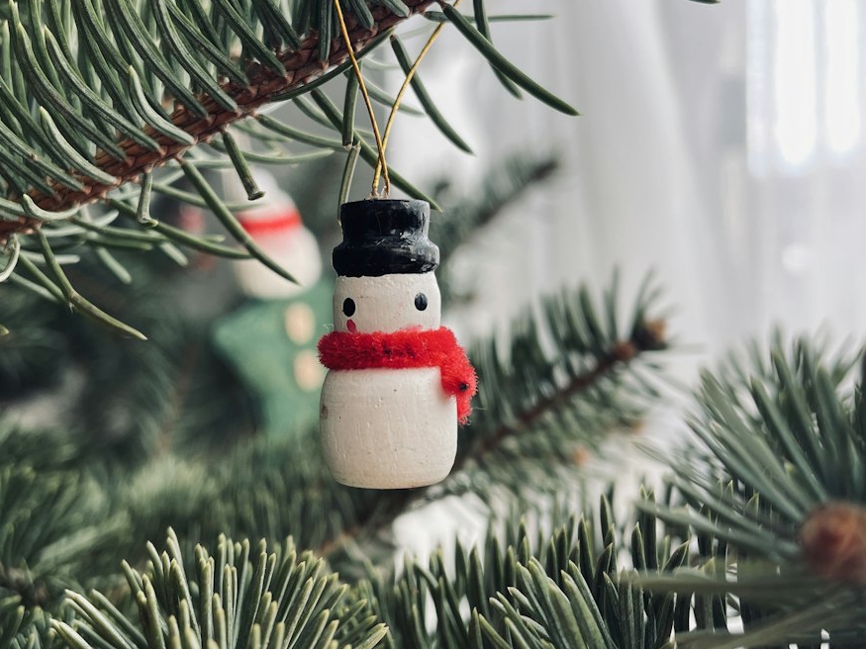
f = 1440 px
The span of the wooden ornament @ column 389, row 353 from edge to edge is 0.8 inches.
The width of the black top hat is 0.5 inches.
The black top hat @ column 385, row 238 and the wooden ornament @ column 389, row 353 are 0.6 inches apart.
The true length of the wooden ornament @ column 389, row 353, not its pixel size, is 1.6 inches.
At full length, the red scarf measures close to 0.9 inches.
